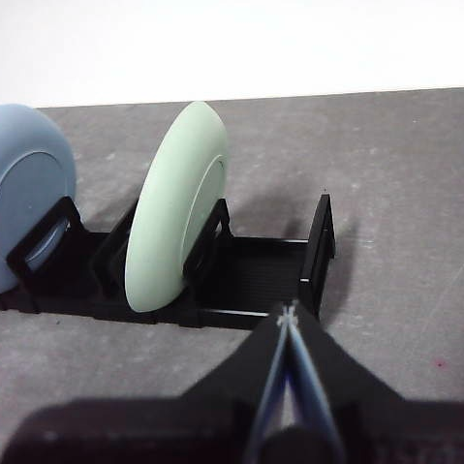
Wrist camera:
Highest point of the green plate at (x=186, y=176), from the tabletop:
189 millimetres
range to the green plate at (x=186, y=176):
326 millimetres
